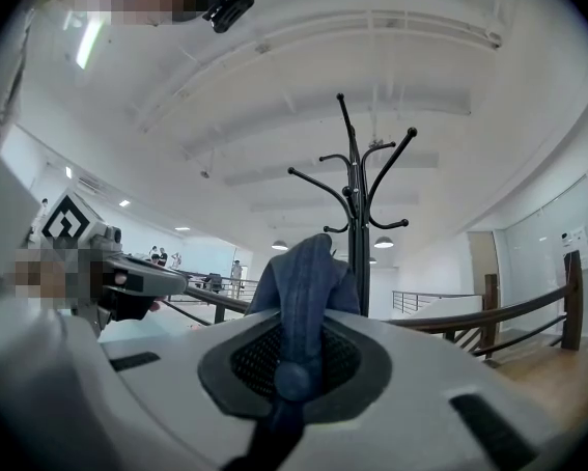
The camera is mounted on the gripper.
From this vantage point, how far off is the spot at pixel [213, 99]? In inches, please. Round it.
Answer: Approx. 73 inches
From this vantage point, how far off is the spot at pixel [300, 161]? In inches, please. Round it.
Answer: Approx. 128 inches
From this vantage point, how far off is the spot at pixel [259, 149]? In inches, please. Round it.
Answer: Approx. 119 inches
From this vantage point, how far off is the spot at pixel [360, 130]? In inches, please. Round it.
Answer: Approx. 89 inches
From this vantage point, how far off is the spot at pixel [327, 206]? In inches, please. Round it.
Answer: Approx. 189 inches
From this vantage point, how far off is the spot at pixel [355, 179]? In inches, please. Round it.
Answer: Approx. 16 inches
